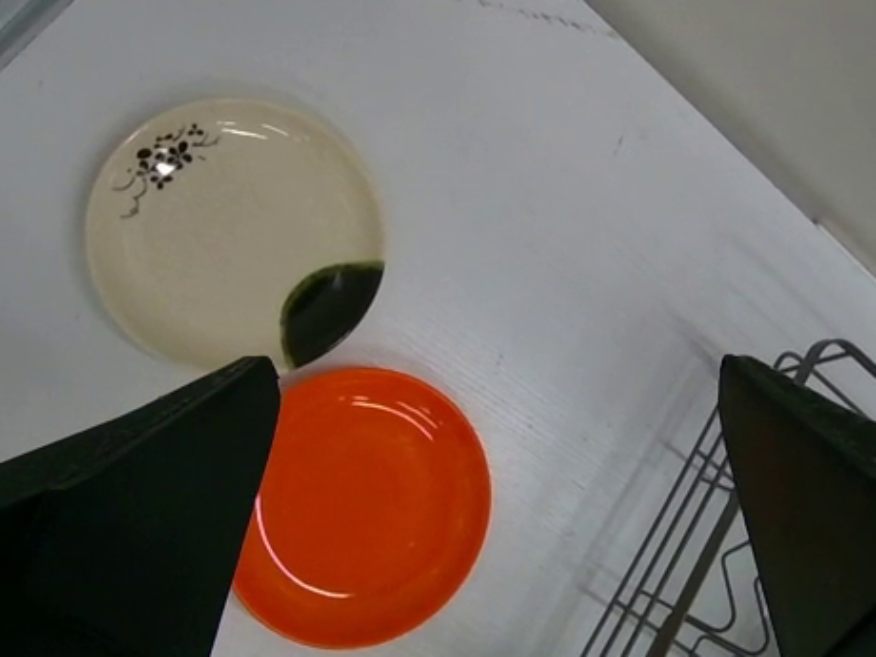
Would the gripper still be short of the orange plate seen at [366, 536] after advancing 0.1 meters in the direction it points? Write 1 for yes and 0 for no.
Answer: 0
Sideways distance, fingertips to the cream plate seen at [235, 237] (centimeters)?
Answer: 15.0 left
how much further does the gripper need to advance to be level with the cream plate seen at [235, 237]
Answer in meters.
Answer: 0.198
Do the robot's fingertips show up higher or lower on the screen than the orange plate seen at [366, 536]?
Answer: higher
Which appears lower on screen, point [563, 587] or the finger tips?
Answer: point [563, 587]
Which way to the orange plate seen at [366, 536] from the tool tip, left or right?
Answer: left
